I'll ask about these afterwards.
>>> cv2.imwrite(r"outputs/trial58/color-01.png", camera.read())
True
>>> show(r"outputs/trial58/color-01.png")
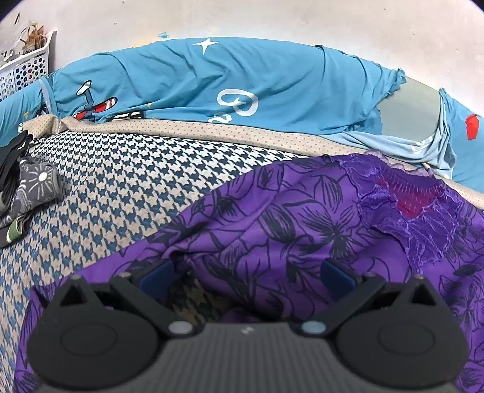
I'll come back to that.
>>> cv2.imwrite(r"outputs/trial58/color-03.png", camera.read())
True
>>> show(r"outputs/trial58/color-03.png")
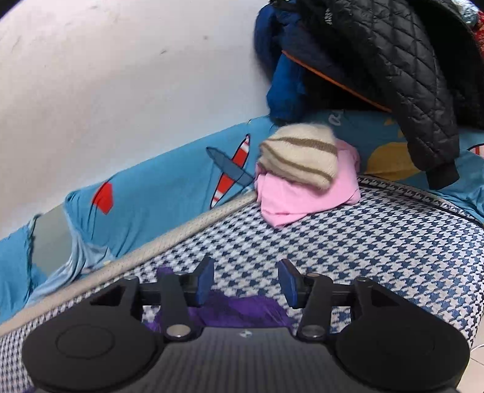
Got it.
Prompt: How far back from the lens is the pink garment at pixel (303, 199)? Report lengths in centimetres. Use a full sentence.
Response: The pink garment at pixel (303, 199) has a depth from the camera of 44.2 cm.

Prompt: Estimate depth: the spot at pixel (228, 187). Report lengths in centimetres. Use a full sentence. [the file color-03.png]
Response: Measured from the camera, the spot at pixel (228, 187) is 55.0 cm away.

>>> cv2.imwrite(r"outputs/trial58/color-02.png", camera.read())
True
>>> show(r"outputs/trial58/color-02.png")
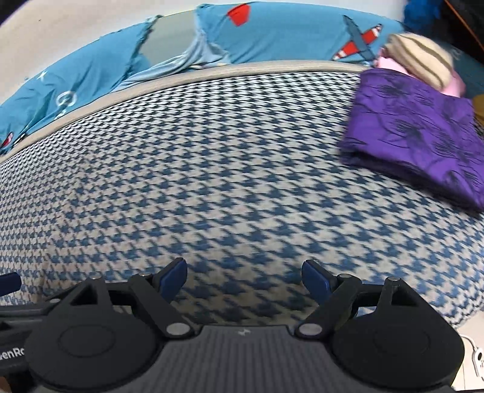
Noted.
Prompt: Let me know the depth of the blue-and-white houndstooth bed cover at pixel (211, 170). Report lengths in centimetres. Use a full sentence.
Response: From where the picture was taken, the blue-and-white houndstooth bed cover at pixel (211, 170) is about 26.0 cm away.

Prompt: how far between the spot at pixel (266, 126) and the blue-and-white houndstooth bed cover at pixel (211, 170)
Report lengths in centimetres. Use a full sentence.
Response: The direct distance between the spot at pixel (266, 126) and the blue-and-white houndstooth bed cover at pixel (211, 170) works out to 10.6 cm.

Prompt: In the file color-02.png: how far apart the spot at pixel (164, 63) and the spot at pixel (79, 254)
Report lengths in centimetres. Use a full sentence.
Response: The distance from the spot at pixel (164, 63) to the spot at pixel (79, 254) is 42.7 cm.

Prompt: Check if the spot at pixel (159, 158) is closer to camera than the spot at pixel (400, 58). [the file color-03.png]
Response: No

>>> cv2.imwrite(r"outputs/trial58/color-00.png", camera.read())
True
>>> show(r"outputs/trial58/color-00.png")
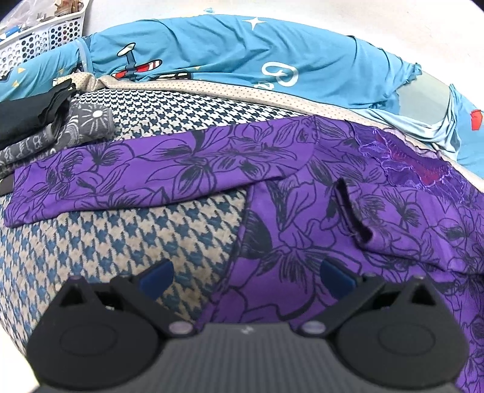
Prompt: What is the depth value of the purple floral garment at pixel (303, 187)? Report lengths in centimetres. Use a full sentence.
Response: The depth of the purple floral garment at pixel (303, 187) is 24.0 cm.

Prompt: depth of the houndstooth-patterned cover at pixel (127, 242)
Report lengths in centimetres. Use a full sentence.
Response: Measured from the camera, the houndstooth-patterned cover at pixel (127, 242) is 19.2 cm away.

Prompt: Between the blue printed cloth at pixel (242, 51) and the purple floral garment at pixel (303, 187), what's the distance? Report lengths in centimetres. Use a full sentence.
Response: The Euclidean distance from the blue printed cloth at pixel (242, 51) to the purple floral garment at pixel (303, 187) measures 32.5 cm.

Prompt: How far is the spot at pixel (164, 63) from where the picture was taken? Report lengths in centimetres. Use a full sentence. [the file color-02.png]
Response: Along the camera's viewing axis, the spot at pixel (164, 63) is 40.3 cm out.

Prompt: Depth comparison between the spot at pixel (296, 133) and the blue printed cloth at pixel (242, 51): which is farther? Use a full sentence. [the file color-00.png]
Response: In terms of distance to the camera, between the spot at pixel (296, 133) and the blue printed cloth at pixel (242, 51) the larger belongs to the blue printed cloth at pixel (242, 51).

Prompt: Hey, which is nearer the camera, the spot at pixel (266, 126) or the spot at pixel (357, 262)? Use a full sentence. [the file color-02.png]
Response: Of the spot at pixel (266, 126) and the spot at pixel (357, 262), the one in front from the camera's view is the spot at pixel (357, 262).

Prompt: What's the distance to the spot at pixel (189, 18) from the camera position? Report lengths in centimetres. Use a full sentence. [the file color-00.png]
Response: The spot at pixel (189, 18) is at a depth of 36.6 cm.

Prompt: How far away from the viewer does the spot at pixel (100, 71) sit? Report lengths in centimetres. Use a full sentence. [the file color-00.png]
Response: The scene depth at the spot at pixel (100, 71) is 45.9 cm.

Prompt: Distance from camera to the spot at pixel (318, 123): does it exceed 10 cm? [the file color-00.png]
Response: Yes

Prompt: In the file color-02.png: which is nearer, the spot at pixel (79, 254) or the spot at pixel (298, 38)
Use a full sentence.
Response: Of the spot at pixel (298, 38) and the spot at pixel (79, 254), the one nearer the lens is the spot at pixel (79, 254).

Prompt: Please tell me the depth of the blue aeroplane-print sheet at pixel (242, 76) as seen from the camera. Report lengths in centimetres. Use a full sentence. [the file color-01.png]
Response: Relative to the camera, the blue aeroplane-print sheet at pixel (242, 76) sits at a depth of 33.4 cm.

